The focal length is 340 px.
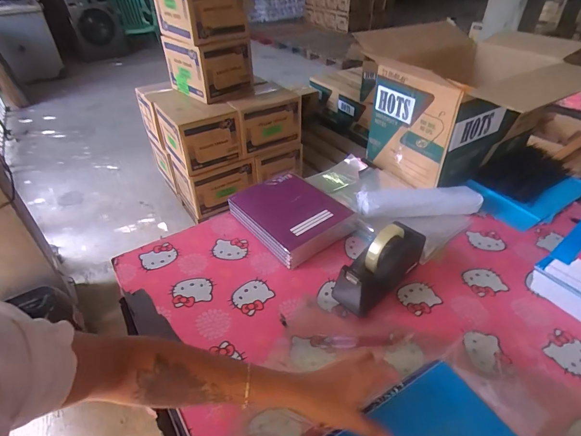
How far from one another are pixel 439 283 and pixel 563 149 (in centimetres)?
196.4

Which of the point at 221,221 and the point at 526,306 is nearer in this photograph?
the point at 526,306

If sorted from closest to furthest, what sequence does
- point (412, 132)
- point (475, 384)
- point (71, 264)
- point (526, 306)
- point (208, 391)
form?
point (208, 391)
point (475, 384)
point (526, 306)
point (412, 132)
point (71, 264)

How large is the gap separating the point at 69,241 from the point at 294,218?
212.8 centimetres

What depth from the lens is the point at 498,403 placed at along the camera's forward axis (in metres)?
0.514

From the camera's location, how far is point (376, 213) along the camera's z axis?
0.864 m

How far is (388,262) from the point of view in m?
0.679

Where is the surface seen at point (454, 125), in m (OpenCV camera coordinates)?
(0.399, -0.224, 0.836)

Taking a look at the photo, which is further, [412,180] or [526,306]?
[412,180]

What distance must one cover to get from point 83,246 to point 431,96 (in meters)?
2.226

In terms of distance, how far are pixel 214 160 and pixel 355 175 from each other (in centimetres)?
117.2

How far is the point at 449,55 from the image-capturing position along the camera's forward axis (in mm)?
1231

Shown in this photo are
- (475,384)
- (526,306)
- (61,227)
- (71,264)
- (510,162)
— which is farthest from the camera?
(61,227)

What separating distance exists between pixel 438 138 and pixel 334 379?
689 mm

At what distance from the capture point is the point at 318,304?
689mm

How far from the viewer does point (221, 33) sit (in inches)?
80.61

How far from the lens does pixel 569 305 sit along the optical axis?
0.665 m

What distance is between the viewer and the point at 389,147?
1.038 meters

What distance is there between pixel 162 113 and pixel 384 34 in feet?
4.373

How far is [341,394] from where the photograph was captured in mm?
417

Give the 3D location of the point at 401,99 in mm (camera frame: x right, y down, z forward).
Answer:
(308, -328, 950)

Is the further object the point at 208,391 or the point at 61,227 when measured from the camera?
the point at 61,227

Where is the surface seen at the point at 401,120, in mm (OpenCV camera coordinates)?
(316, -277, 976)
